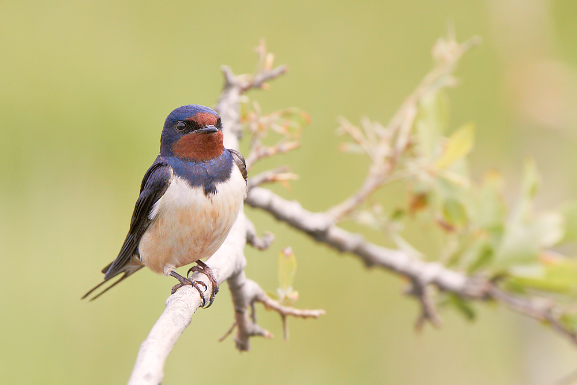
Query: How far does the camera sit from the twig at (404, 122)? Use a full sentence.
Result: In camera coordinates, the twig at (404, 122) has a depth of 0.572 m.
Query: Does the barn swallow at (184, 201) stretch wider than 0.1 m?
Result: No.
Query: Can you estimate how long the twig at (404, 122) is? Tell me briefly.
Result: At its longest, the twig at (404, 122) measures roughly 0.159 m.
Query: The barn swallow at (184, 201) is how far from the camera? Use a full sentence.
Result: The picture puts the barn swallow at (184, 201) at a depth of 0.422 m.
